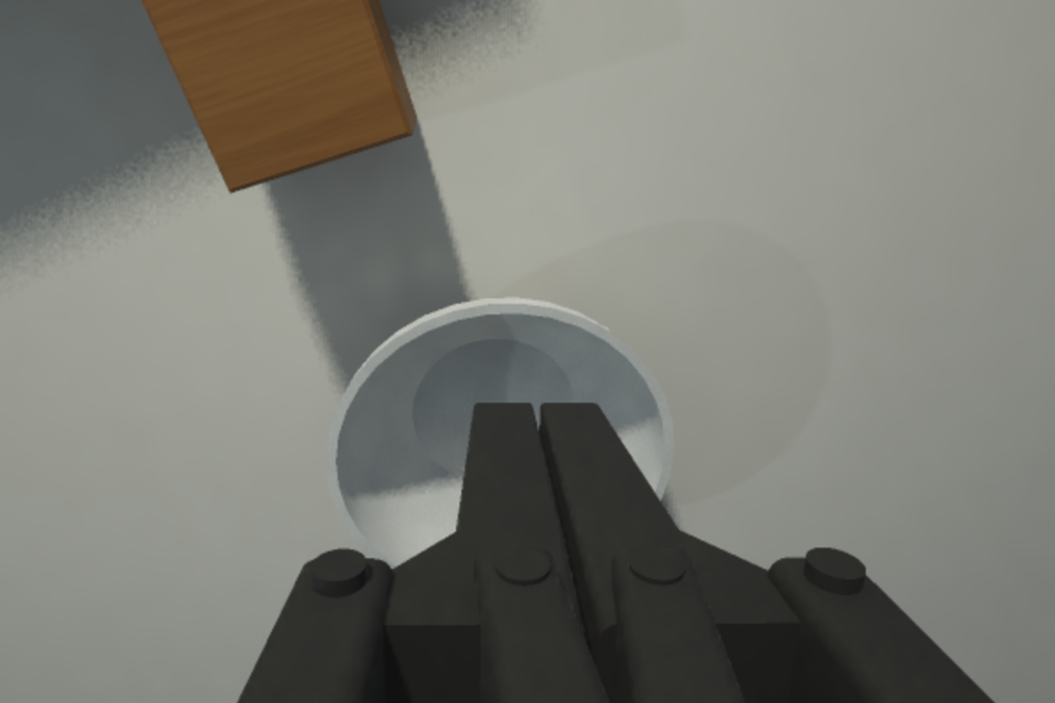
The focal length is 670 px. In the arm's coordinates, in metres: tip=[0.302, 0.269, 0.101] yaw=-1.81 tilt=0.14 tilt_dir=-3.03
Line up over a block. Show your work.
Block: pixel (283, 53)
Spot straight below the gripper: (482, 246)
Gap right in the image ≈ -0.048 m
Gap up in the image ≈ 0.056 m
Image right, in the arm's axes = (cos(yaw), sin(yaw)) = (cos(-1.81), sin(-1.81)) = (-0.237, -0.972)
Image up, in the arm's axes = (-sin(yaw), cos(yaw)) = (0.972, -0.237)
Move = gap right × image right + gap up × image up = -0.048 × (-0.237, -0.972) + 0.056 × (0.972, -0.237) = (0.066, 0.033) m
Goal = tip + move = (0.302, 0.269) + (0.066, 0.033) = (0.368, 0.302) m
Length of the move = √(0.066² + 0.033²) = 0.074 m
Already lined up (within 0.02 m)? 0.074 ≥ 0.02, so no
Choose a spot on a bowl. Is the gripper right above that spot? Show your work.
Bowl: pixel (435, 394)
Spot straight below the gripper: (482, 246)
Gap right in the image ≈ -0.016 m
Gap up in the image ≈ -0.052 m
Image right, in the arm's axes = (cos(yaw), sin(yaw)) = (cos(-1.81), sin(-1.81)) = (-0.237, -0.972)
Image up, in the arm's axes = (-sin(yaw), cos(yaw)) = (0.972, -0.237)
Move = gap right × image right + gap up × image up = -0.016 × (-0.237, -0.972) + (-0.052) × (0.972, -0.237) = (-0.047, 0.028) m
Goal = tip + move = (0.302, 0.269) + (-0.047, 0.028) = (0.255, 0.297) m
Length of the move = √((-0.047)² + 0.028²) = 0.055 m
Lined up (within 0.02 m)? 0.055 ≥ 0.02, so no
